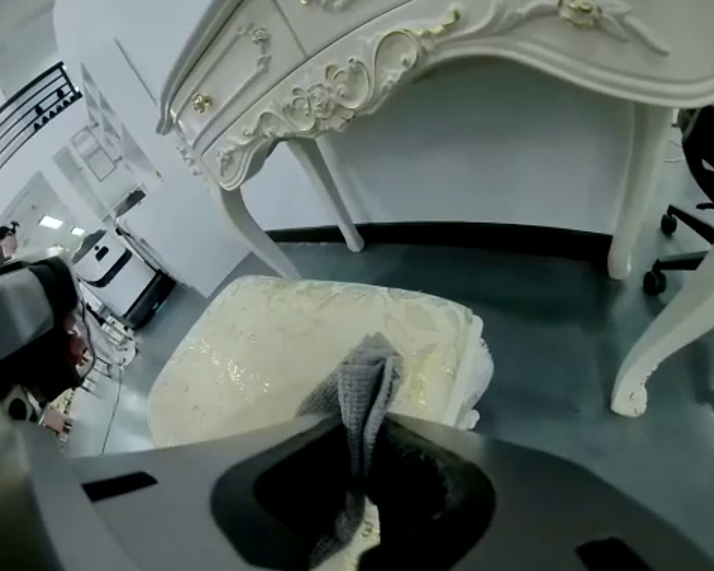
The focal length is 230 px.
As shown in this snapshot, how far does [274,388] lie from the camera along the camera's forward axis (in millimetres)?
144

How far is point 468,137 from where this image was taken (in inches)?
19.45

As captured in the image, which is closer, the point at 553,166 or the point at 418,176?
the point at 553,166

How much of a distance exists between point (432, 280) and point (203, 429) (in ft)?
2.294

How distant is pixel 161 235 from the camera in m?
1.184

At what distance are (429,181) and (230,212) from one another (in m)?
0.575

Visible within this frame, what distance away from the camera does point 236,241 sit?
1557mm

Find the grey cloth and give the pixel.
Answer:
[370,382]

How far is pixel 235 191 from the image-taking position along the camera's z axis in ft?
1.751

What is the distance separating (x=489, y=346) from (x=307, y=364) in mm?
523

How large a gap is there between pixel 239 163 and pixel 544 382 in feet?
2.498

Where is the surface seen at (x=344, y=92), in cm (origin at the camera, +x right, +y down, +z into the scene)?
(-1.4, -20.1, 19.8)

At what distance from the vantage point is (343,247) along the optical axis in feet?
3.544

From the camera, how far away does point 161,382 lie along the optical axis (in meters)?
0.223

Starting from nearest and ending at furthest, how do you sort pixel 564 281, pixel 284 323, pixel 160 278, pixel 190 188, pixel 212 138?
pixel 284 323
pixel 212 138
pixel 564 281
pixel 190 188
pixel 160 278

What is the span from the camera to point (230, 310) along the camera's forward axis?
0.808 ft

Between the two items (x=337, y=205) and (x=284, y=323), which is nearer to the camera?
(x=284, y=323)

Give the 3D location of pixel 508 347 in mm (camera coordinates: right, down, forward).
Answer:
(372, 150, 479)
